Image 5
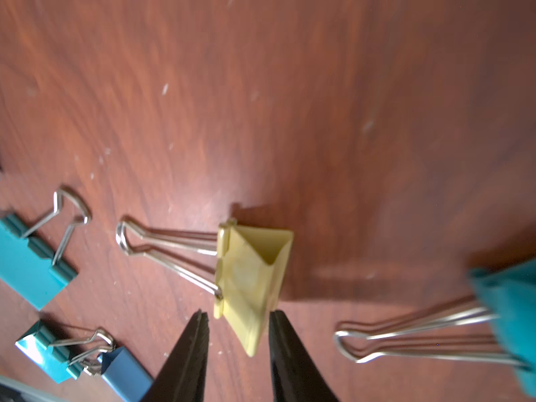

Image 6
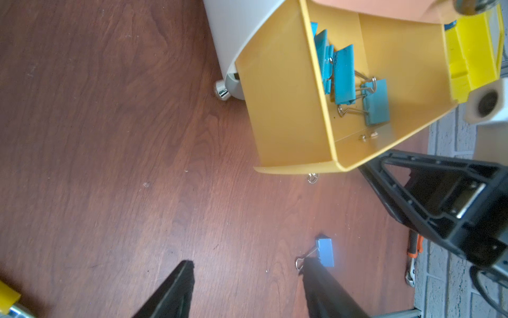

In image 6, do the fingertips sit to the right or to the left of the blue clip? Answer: left
